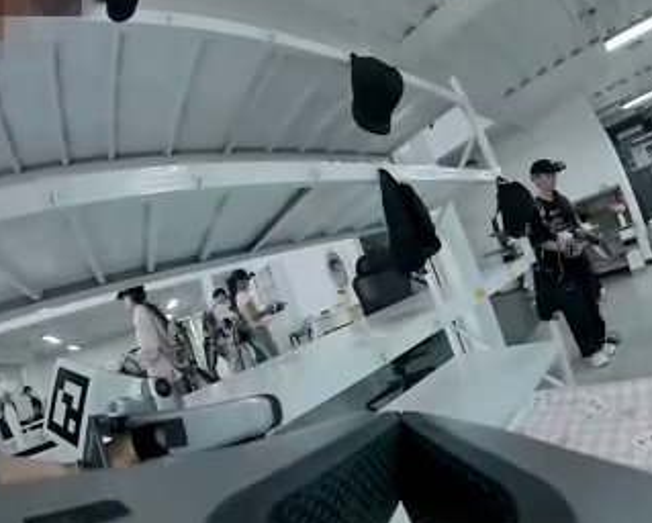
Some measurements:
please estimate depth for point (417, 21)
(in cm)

Its depth is about 190.5 centimetres.

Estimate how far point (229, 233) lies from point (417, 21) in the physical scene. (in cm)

They're about 215.5 centimetres apart.

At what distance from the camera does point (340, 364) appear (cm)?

57.2 centimetres.

